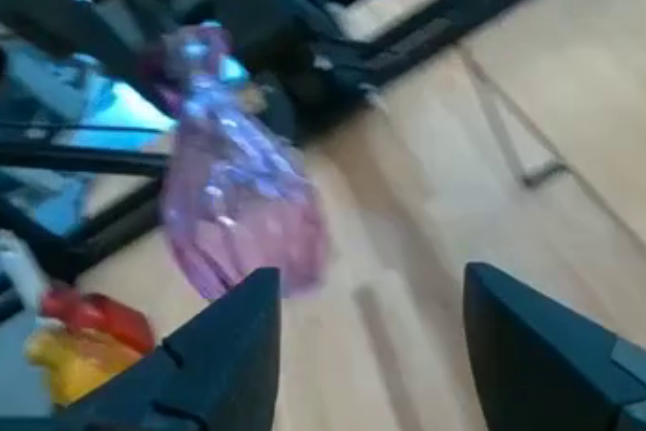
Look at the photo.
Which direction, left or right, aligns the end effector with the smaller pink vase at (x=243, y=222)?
left
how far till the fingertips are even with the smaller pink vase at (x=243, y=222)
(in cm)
approx. 11.8cm
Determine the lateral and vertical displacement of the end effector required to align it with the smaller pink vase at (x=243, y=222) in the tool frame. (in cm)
3.9cm to the left, 3.9cm down
